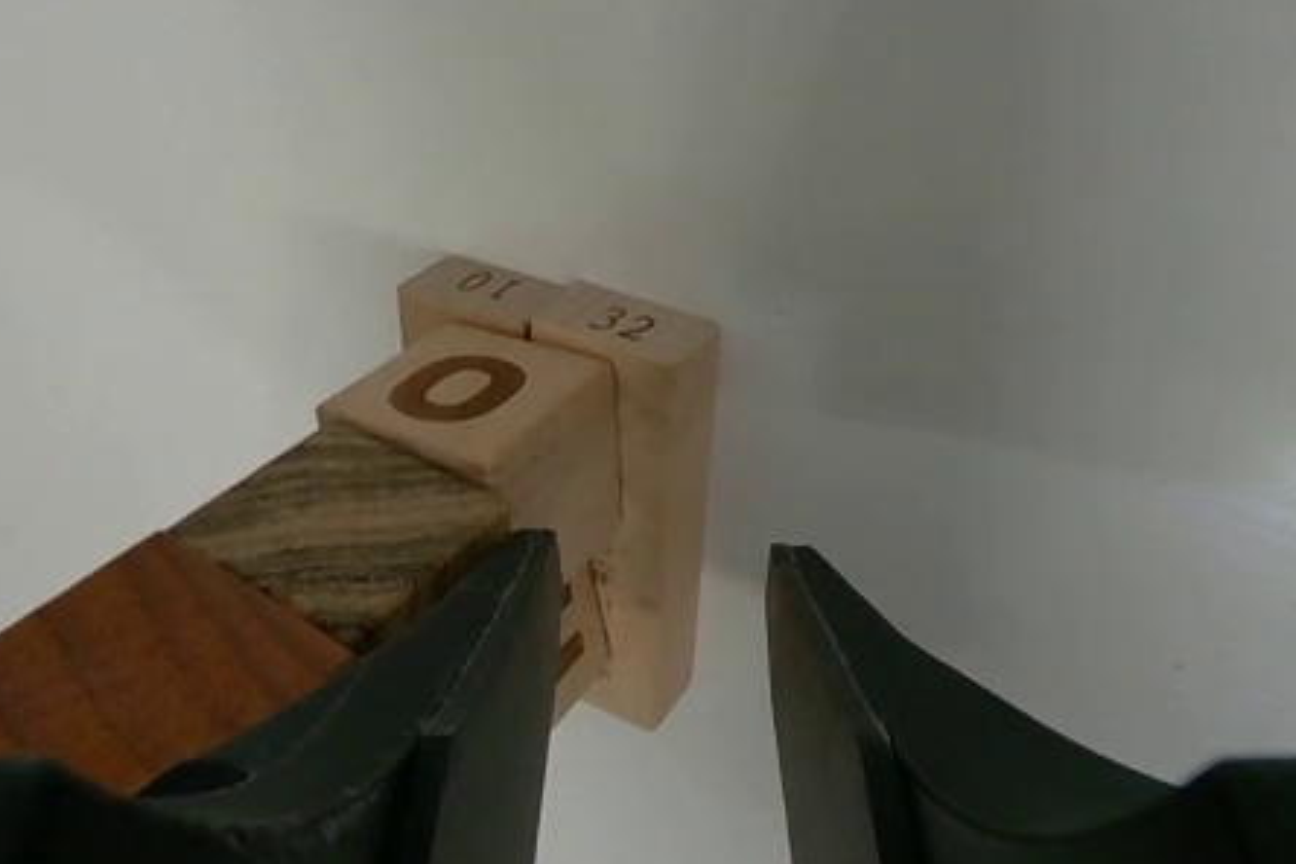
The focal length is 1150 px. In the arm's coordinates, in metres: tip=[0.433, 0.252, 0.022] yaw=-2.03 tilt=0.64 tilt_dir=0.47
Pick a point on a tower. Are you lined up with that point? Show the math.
Tower: pixel (553, 418)
Spot straight below the gripper: (768, 450)
Offset right in the picture ~ -0.018 m
Offset up in the picture ~ 0.014 m
Picture right, in the arm's axes = (cos(yaw), sin(yaw)) = (cos(-2.03), sin(-2.03)) = (-0.443, -0.896)
Picture up, in the arm's axes = (-sin(yaw), cos(yaw)) = (0.896, -0.443)
Move = offset right * picture right + offset up * picture up = -0.018 * (-0.443, -0.896) + 0.014 * (0.896, -0.443) = (0.021, 0.010) m
New position = tip + move = (0.433, 0.252) + (0.021, 0.010) = (0.454, 0.262) m
Length of the move = sqrt(0.021**2 + 0.010**2) = 0.023 m
Lined up (within 0.02 m)? 0.023 >= 0.02, so no
